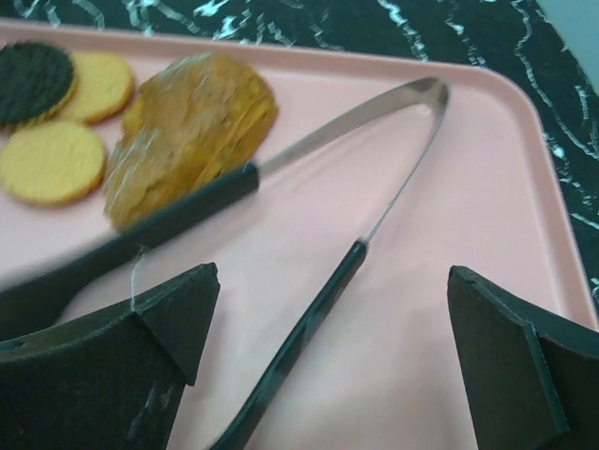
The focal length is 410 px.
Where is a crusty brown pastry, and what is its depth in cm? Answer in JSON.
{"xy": [200, 117], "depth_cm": 17.8}
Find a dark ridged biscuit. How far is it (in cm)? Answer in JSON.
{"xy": [18, 86], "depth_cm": 18.3}
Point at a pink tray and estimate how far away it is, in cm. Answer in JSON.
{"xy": [371, 395], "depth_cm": 16.3}
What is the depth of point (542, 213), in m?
0.21
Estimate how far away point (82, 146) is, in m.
0.18
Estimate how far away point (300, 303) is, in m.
0.17
